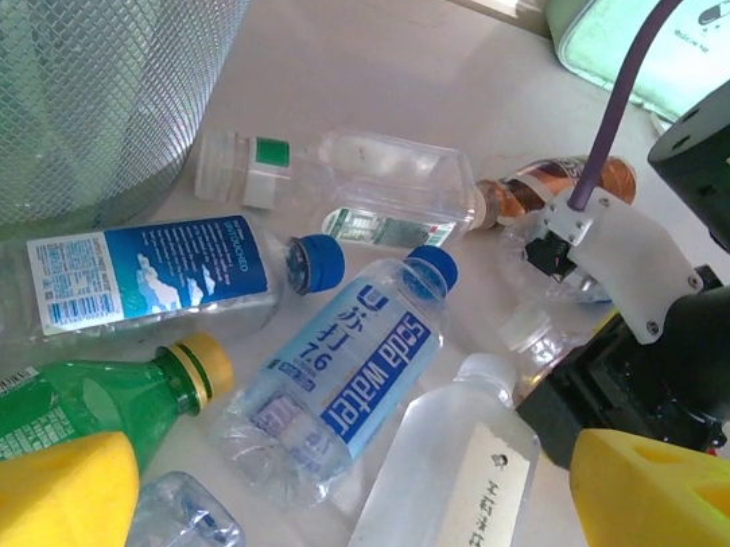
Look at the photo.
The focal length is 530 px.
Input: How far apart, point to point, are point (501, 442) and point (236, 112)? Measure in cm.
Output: I get 26.3cm.
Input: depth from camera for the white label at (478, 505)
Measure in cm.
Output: It's 22.1cm away.
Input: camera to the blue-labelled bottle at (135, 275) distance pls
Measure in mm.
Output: Roughly 207mm.
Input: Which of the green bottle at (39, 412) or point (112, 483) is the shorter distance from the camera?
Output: Point (112, 483).
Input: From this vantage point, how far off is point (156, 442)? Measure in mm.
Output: Around 193mm.
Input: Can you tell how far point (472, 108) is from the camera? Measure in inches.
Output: Its depth is about 19.2in.
